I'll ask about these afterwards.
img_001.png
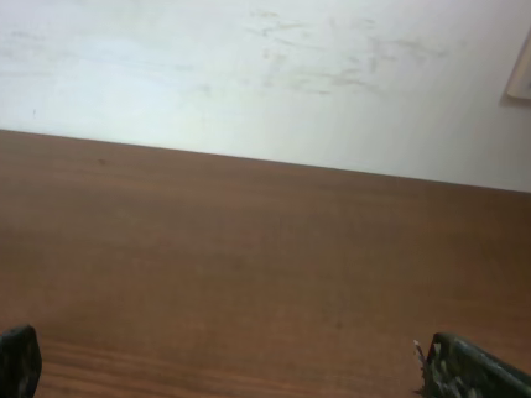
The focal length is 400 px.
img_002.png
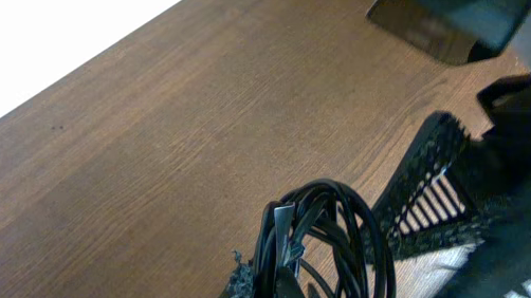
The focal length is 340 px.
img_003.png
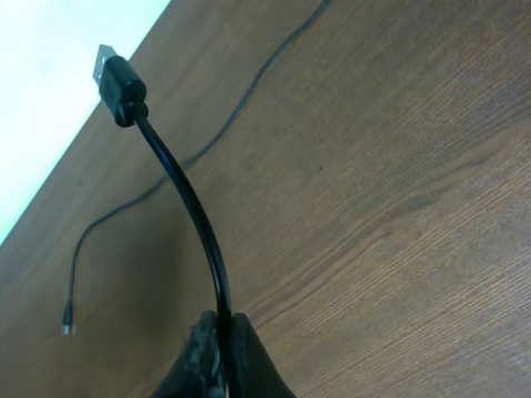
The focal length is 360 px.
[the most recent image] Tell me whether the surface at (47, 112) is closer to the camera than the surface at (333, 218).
no
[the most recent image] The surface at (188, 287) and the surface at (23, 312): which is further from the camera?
Seen from the camera, of the surface at (188, 287) and the surface at (23, 312) the further one is the surface at (23, 312).
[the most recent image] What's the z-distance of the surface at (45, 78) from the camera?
The estimated depth of the surface at (45, 78) from the camera is 0.459 m.
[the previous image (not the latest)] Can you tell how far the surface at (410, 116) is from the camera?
The distance between the lens and the surface at (410, 116) is 0.444 m.
